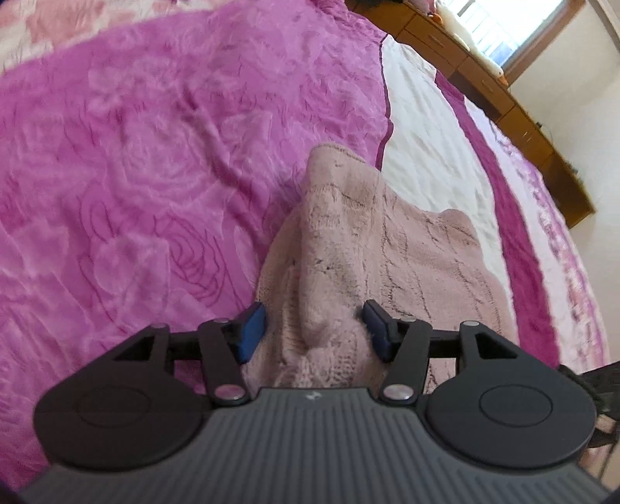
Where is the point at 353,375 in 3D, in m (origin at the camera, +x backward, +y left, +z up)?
(-0.110, -0.016, -0.057)

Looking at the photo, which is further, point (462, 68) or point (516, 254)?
point (462, 68)

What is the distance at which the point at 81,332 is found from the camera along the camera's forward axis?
9.8 centimetres

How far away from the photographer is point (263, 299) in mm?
155

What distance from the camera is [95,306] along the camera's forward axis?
11.0cm

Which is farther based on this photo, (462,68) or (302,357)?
(462,68)

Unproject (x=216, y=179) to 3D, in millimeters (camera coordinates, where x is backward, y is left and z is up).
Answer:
(-196, 71, 43)

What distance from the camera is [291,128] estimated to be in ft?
0.922

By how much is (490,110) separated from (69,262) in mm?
2675

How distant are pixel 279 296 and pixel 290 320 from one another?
1.8 cm

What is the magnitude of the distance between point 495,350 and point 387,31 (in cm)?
227.8

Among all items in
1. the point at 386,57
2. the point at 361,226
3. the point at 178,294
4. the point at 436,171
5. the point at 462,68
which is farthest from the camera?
the point at 462,68

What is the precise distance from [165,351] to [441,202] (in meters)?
0.385

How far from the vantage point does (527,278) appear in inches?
17.01

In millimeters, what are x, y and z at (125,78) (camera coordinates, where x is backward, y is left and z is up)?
(-197, 179, 152)

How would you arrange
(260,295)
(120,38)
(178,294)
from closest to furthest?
(178,294) → (260,295) → (120,38)

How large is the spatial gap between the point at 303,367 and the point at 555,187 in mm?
2734

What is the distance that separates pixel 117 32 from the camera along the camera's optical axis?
21.4cm

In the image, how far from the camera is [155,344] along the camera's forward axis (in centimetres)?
7.7

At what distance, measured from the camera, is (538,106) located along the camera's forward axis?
205.0 cm

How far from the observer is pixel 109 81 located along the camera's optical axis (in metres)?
0.185

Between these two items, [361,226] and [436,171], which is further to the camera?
[436,171]

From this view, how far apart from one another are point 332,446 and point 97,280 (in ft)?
0.447
